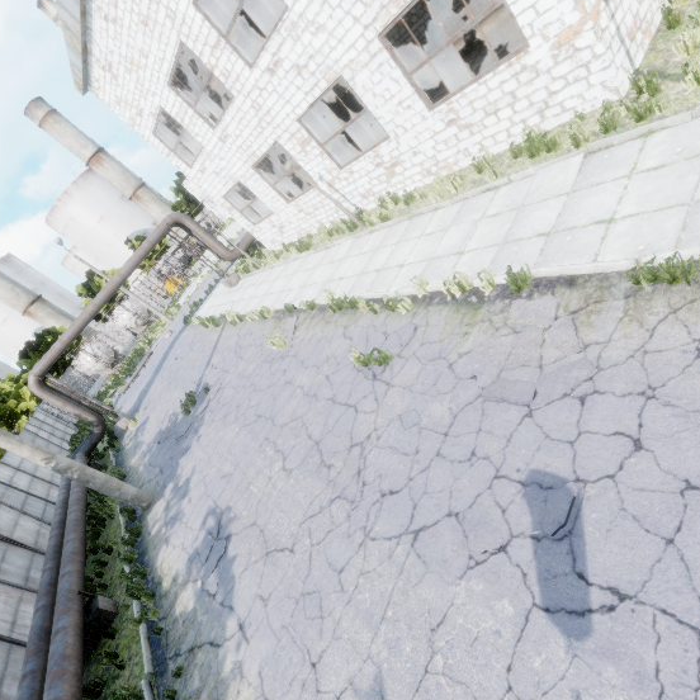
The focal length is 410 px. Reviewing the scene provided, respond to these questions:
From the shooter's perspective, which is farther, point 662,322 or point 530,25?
point 530,25

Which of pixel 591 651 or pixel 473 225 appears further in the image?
pixel 473 225

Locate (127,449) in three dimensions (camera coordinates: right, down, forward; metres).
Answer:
(-10.72, 4.79, 19.73)

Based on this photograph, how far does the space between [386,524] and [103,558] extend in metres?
11.9

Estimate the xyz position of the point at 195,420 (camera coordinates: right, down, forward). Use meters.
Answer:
(-5.62, 2.56, 14.91)

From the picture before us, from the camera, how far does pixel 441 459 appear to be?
19.0 feet

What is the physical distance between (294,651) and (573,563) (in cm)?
399

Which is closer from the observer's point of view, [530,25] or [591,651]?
[591,651]

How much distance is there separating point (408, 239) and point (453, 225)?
161 centimetres

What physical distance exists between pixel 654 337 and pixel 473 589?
138 inches

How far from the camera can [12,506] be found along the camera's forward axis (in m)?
18.5

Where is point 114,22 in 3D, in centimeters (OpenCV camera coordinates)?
(-801, -1118, 1376)

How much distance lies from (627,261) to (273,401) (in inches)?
336

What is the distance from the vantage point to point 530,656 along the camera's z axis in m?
3.74

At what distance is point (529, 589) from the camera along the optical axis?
4.07 metres

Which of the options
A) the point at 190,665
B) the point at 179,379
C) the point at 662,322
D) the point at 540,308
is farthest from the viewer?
the point at 179,379

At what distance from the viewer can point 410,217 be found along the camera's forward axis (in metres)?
11.8

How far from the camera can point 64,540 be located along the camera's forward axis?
41.9 ft

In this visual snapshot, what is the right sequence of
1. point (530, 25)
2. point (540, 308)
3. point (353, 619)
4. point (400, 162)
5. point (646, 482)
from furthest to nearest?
point (400, 162) > point (530, 25) > point (540, 308) > point (353, 619) > point (646, 482)

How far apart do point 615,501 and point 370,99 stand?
36.5 ft

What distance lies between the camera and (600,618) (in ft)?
11.6

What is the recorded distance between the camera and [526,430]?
16.8ft

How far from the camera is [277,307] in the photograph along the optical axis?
51.5 feet
